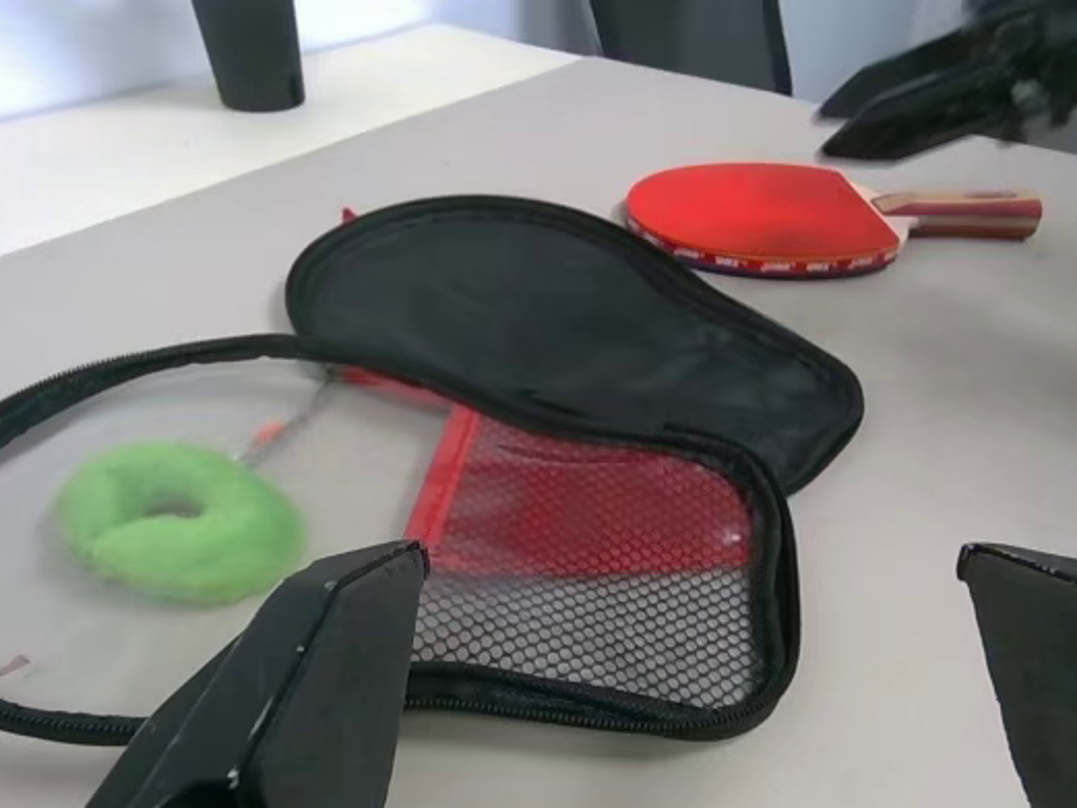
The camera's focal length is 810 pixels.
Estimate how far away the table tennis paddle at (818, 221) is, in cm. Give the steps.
True size ≈ 25.0 cm
Endpoints: (627, 221), (1038, 221)
Apparent size = 1038 - 627 = 411 px
Distance from the camera = focal length × true size / apparent size = 810 × 25.0 / 411 = 49.3 cm
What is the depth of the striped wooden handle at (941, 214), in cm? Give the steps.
True size ≈ 9.5 cm
Endpoints: (887, 214), (1040, 214)
Apparent size = 1040 - 887 = 153 px
Distance from the camera = focal length × true size / apparent size = 810 × 9.5 / 153 = 50.3 cm
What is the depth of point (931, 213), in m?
0.478
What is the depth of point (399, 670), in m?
0.092
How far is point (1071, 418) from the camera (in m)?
0.349
